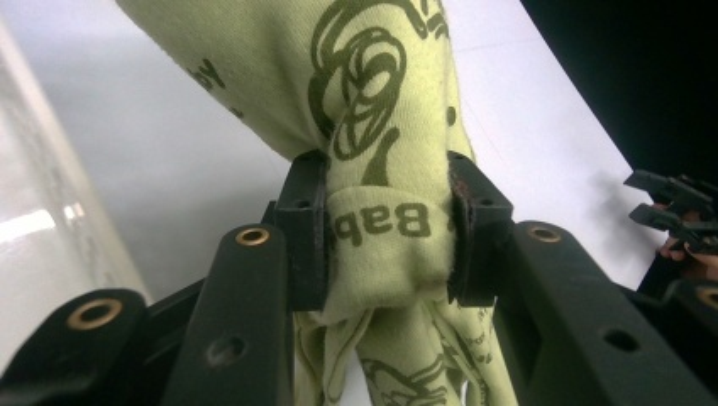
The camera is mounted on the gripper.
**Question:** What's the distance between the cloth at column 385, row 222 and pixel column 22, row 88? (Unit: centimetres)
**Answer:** The distance is about 21.8 cm.

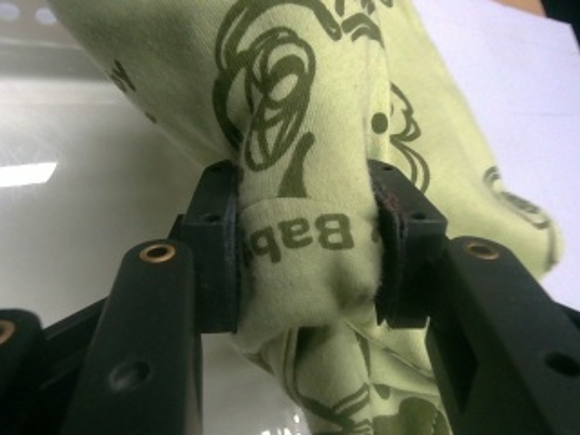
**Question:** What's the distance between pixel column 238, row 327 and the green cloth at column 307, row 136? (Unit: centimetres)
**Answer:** The distance is about 4.6 cm.

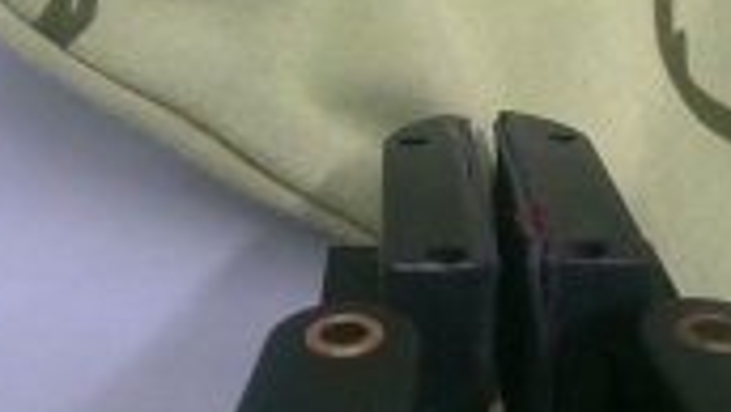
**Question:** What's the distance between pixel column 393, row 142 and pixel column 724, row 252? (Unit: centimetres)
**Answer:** The distance is about 4.7 cm.

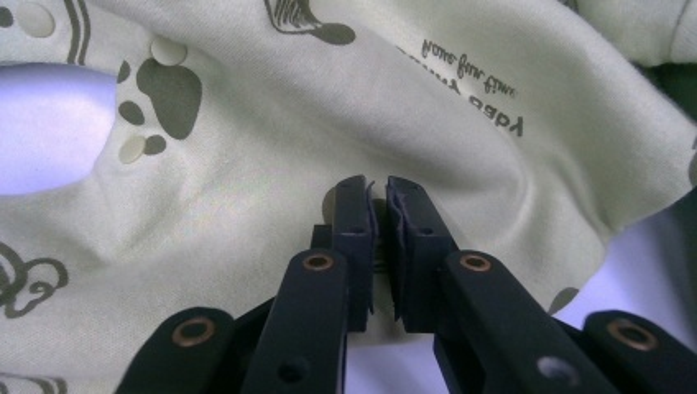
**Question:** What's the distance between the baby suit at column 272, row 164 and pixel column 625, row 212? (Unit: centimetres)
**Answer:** The distance is about 11.8 cm.

